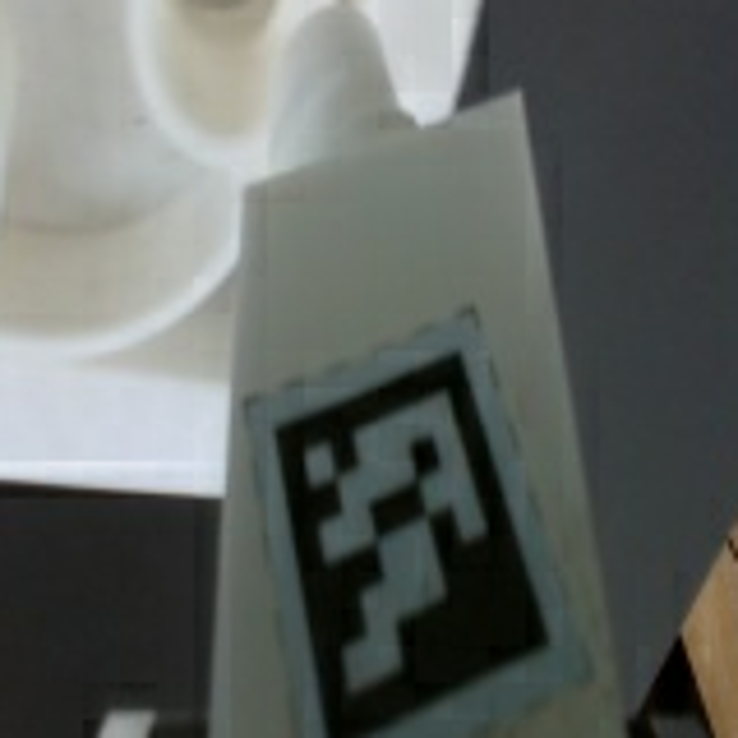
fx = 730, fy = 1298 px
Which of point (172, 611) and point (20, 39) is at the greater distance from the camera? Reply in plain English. Of the pair point (172, 611) and point (20, 39), the one farther out is point (172, 611).
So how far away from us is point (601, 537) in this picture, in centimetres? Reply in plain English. The distance between the lens and point (601, 537) is 25.1 cm.
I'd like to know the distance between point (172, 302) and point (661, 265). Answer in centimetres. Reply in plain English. The distance from point (172, 302) to point (661, 265) is 13.7 cm.
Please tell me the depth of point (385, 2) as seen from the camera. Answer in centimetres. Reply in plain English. The estimated depth of point (385, 2) from the camera is 13.1 cm.
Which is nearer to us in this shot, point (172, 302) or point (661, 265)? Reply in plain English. For point (172, 302) versus point (661, 265), closer to the camera is point (172, 302).
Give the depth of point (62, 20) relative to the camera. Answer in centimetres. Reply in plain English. Point (62, 20) sits 14.5 cm from the camera.
